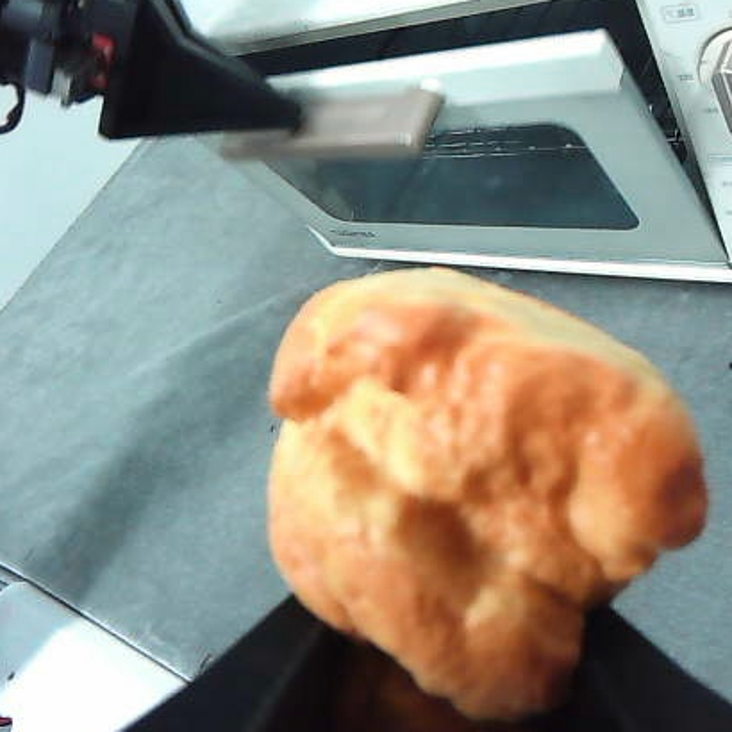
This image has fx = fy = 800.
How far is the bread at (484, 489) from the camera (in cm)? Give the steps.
Real size ~ 4.6 cm
Opposite edges: (281, 346), (621, 585)
Size in pixels = sqrt((621 - 281)**2 + (585 - 346)**2) = 416 px
Depth = focal length * real size / size in pixels = 800 * 4.6 / 416 = 8.8 cm
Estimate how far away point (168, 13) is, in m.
0.37
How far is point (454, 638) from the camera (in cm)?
8.1
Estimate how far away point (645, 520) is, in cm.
8.2
